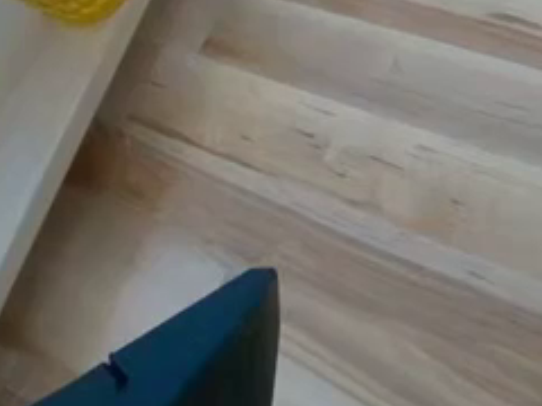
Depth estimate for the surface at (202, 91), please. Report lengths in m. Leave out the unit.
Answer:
0.394
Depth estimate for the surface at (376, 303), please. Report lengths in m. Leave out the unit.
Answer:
0.322
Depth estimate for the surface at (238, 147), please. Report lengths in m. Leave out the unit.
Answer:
0.374
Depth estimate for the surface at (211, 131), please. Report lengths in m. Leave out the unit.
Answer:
0.384
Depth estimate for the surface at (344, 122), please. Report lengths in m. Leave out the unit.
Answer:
0.353
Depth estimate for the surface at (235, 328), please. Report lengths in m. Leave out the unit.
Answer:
0.084
